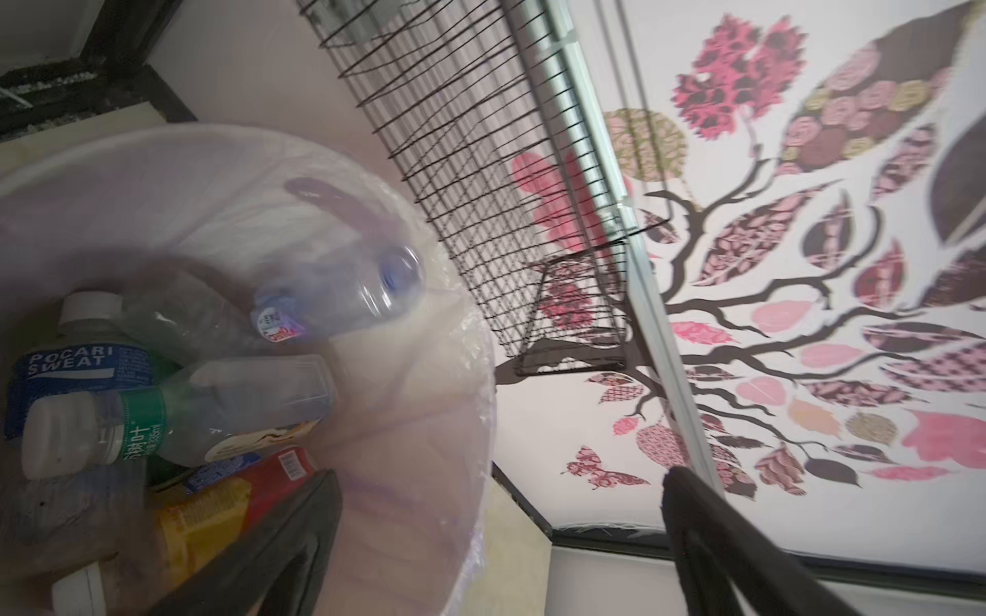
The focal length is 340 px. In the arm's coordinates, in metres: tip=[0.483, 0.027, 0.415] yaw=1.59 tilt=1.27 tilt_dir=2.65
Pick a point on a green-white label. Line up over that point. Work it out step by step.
Green-white label: pixel (141, 403)
Where the gripper would land: (127, 500)
Error right in the image ~ -0.022 m (measured parallel to the ground, though from here the point appears right of the landing spot)
Error up in the image ~ 0.049 m
Image right, in the arm's axes = (cos(yaw), sin(yaw)) = (cos(1.59), sin(1.59)) = (-0.019, 1.000)
Image up, in the arm's axes = (-sin(yaw), cos(yaw)) = (-1.000, -0.019)
Move = error right * image right + error up * image up = -0.022 * (-0.019, 1.000) + 0.049 * (-1.000, -0.019) = (-0.049, -0.023) m
New position = tip + move = (0.483, 0.027) + (-0.049, -0.023) = (0.434, 0.004) m
Length of the move = sqrt((-0.049)**2 + (-0.023)**2) = 0.054 m
Already lined up (within 0.02 m)? 0.054 >= 0.02, so no
